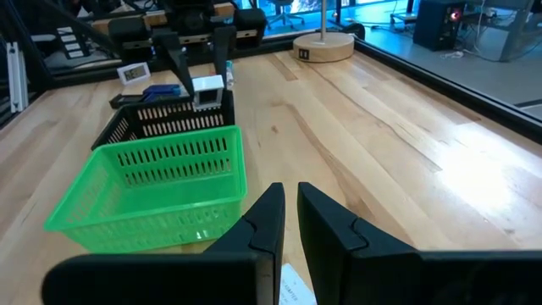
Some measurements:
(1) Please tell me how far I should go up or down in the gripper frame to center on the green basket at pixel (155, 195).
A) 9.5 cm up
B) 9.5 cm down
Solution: B
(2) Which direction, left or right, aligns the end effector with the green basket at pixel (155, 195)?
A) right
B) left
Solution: B
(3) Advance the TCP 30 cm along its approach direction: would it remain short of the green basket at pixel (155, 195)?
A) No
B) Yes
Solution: A
